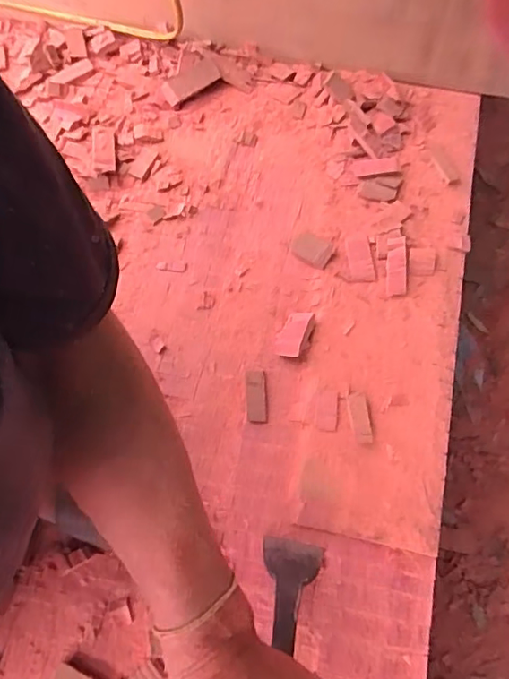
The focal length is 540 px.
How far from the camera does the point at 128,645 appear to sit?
0.45 metres

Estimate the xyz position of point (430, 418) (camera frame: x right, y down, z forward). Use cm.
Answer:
(16.5, 7.4, 51.0)

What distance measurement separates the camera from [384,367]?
0.53m

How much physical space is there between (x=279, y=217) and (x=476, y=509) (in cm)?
111.9

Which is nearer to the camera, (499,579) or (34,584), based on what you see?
(34,584)

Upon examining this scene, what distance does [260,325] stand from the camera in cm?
56.2

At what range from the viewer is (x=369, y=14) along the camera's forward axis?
62.8 centimetres

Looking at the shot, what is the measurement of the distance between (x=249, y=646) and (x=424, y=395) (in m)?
0.29

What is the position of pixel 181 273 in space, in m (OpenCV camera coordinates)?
(-0.079, -0.072, 0.590)

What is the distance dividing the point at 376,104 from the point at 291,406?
0.39 metres

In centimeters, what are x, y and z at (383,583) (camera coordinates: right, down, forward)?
(11.0, 20.7, 46.1)

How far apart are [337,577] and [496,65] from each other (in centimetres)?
60.7

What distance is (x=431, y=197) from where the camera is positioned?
617 millimetres

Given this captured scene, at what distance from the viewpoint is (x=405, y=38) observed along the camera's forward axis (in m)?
0.65

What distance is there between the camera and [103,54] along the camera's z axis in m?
0.72

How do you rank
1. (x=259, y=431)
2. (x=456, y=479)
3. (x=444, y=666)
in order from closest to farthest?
(x=259, y=431) < (x=444, y=666) < (x=456, y=479)

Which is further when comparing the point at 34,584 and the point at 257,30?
the point at 257,30

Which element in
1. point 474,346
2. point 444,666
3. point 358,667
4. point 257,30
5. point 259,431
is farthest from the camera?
point 474,346

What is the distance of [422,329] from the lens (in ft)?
1.80

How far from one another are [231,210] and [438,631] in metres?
1.17

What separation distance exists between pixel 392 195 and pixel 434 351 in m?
0.19

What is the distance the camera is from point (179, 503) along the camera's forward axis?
30.6cm

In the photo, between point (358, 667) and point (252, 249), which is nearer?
point (358, 667)
